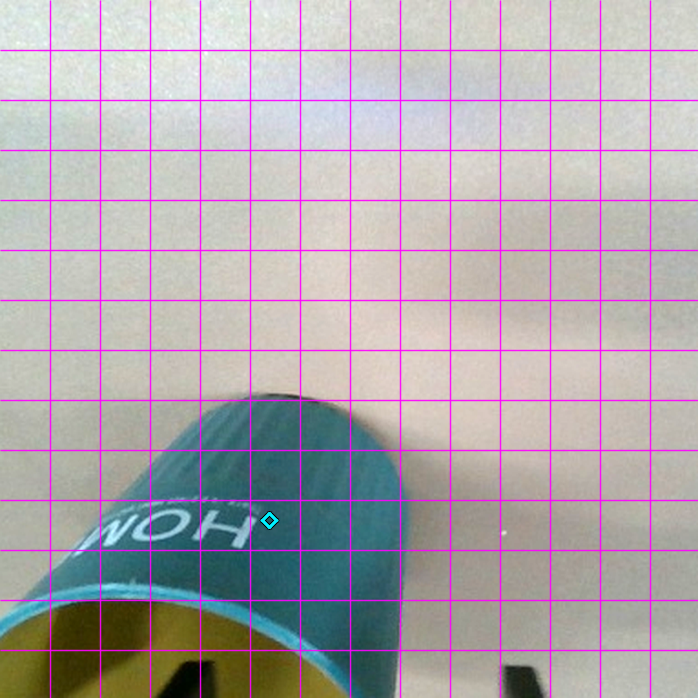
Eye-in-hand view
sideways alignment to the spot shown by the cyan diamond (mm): left 18
